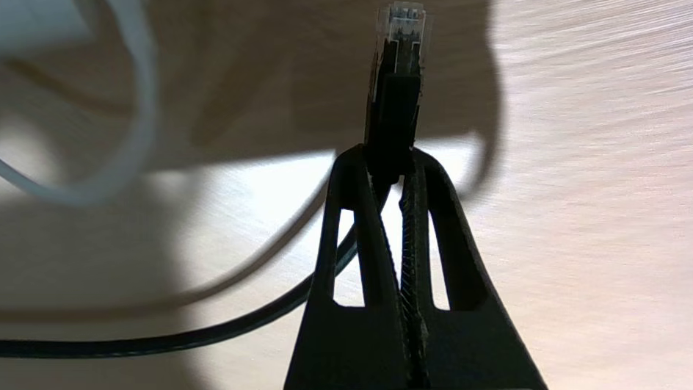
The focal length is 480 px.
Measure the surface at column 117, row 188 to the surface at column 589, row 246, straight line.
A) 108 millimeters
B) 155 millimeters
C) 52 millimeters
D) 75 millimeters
B
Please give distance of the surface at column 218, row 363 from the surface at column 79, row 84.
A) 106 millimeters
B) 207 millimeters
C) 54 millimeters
A
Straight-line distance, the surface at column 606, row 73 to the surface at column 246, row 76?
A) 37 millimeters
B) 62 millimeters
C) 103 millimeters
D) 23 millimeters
C
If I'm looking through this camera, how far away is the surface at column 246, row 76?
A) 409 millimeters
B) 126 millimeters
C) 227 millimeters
B
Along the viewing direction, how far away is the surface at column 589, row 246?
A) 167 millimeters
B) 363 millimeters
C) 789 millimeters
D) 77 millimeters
A
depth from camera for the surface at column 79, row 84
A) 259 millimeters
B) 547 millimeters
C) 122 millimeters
C
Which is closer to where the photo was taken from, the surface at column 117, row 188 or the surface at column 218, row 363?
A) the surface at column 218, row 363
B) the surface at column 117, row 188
B
